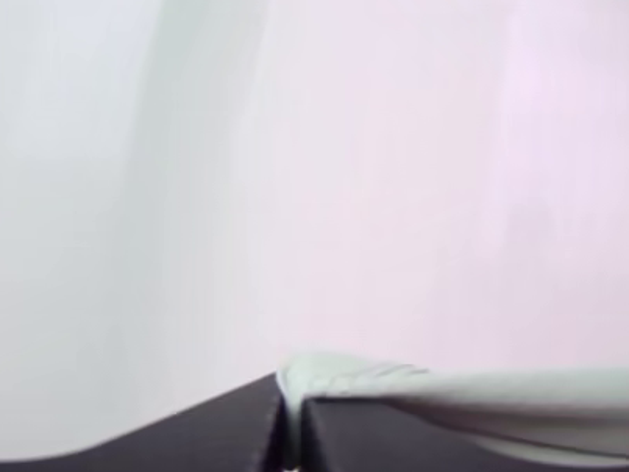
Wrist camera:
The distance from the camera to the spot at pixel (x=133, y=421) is 24 inches.
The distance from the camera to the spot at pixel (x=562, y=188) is 25 inches.
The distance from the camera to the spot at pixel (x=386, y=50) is 24 inches.
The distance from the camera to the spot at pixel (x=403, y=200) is 25 inches.
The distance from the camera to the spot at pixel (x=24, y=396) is 24 inches.
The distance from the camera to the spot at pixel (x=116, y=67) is 23 inches.
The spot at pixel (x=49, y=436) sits 24 inches from the camera.
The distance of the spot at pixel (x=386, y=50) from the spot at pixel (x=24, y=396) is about 25 inches.
